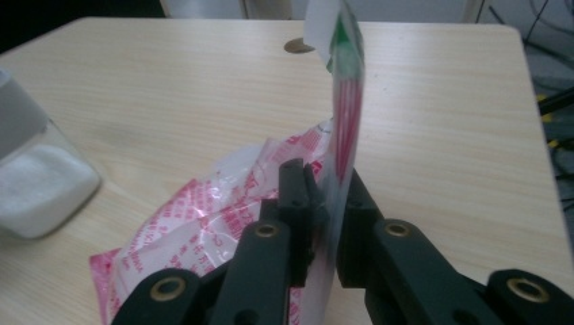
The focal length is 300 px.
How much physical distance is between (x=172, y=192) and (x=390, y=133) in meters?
0.185

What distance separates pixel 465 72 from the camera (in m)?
0.287

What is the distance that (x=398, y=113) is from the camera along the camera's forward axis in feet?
0.854

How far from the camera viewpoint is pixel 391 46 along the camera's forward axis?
1.134 ft

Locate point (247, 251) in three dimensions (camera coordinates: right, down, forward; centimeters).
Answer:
(-0.8, 1.8, 6.1)

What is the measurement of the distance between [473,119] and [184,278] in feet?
0.843

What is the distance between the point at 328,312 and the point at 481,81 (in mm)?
251

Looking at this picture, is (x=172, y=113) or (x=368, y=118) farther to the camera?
(x=172, y=113)

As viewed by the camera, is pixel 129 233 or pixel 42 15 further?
pixel 42 15

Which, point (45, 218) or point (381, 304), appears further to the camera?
point (45, 218)

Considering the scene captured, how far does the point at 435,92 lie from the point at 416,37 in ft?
0.397

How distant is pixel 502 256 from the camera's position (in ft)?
0.527

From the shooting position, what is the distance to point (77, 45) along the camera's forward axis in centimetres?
52.8

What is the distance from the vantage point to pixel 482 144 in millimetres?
219

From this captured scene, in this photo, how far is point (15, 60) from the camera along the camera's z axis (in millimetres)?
519

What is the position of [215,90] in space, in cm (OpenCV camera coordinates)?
(-8.2, -8.4, 34.2)

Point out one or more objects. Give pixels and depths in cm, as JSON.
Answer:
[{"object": "jar", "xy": [37, 186], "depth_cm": 21.0}]

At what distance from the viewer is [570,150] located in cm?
104.6
